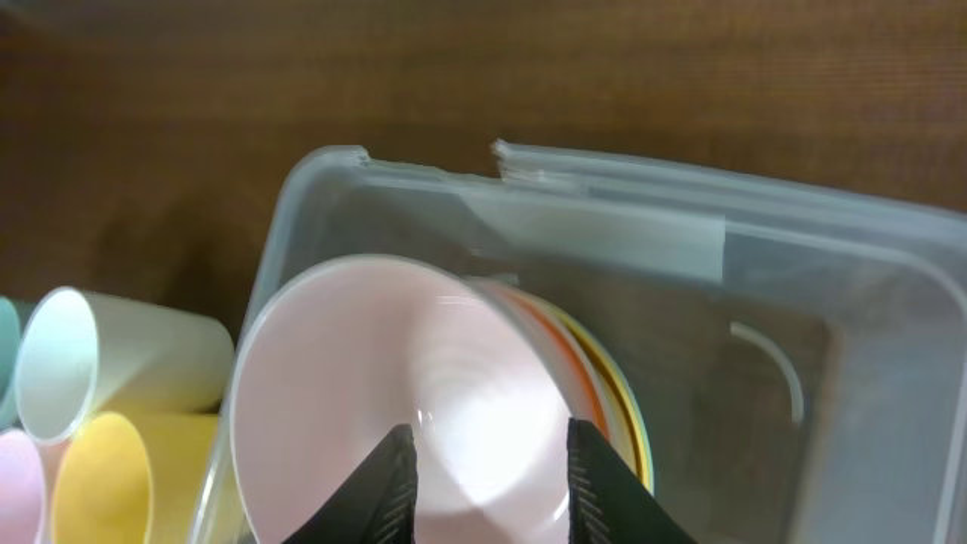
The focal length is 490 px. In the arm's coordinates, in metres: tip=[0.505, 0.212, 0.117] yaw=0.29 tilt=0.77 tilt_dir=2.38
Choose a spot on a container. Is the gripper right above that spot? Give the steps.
Container: at (683, 254)
Spot straight below the gripper: (608, 413)
Offset right in the picture ≈ 0.036 m
Offset up in the picture ≈ 0.052 m
Picture right, in the arm's axes = (cos(yaw), sin(yaw)) = (cos(0.29), sin(0.29)) = (0.958, 0.286)
Picture up, in the arm's axes = (-sin(yaw), cos(yaw)) = (-0.286, 0.958)
Move = offset right × picture right + offset up × picture up = 0.036 × (0.958, 0.286) + 0.052 × (-0.286, 0.958) = (0.020, 0.060) m
Target = tip + move = (0.505, 0.212) + (0.020, 0.060) = (0.525, 0.272) m
Distance to move = √(0.020² + 0.060²) = 0.063 m
Lined up (within 0.02 m)? 0.063 ≥ 0.02, so no
